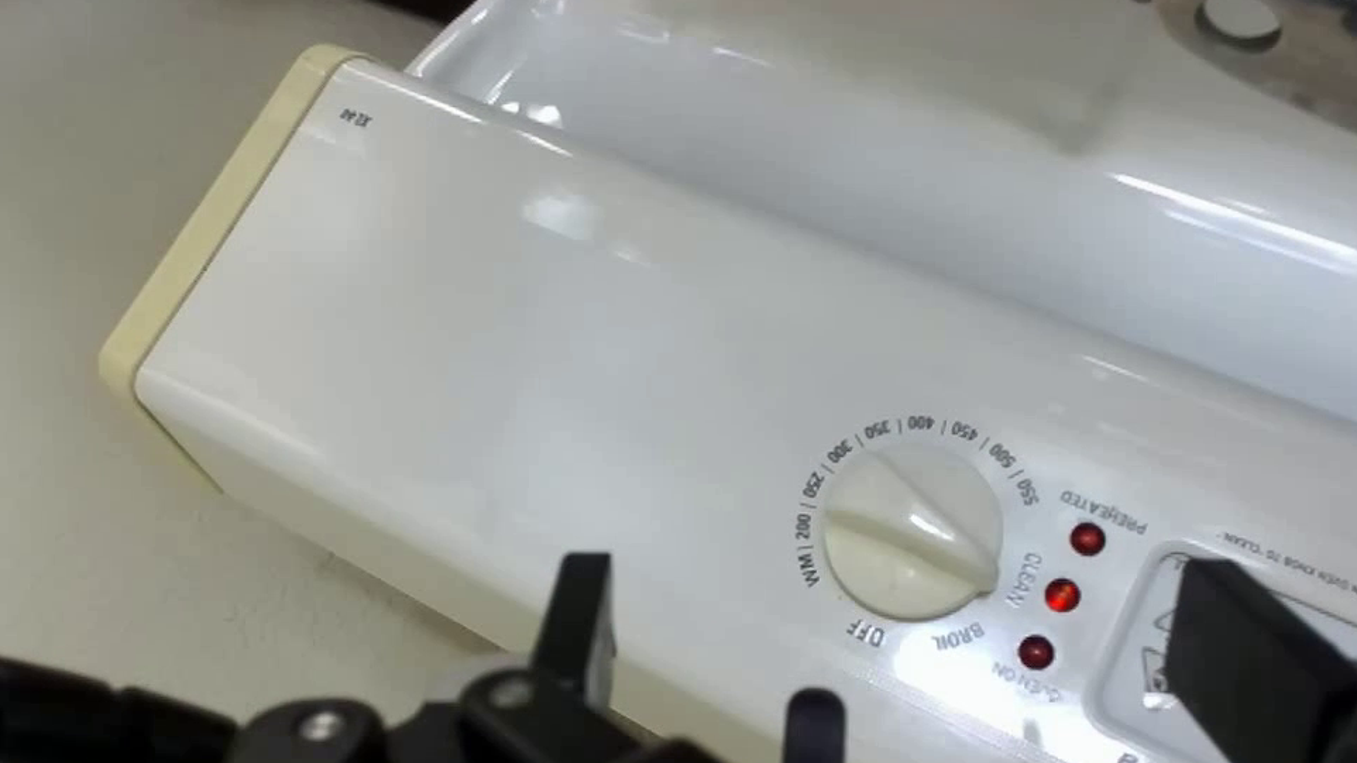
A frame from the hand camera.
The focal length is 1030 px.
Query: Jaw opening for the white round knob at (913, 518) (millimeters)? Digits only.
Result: 50
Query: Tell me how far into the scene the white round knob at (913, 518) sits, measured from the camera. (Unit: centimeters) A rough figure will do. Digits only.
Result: 29
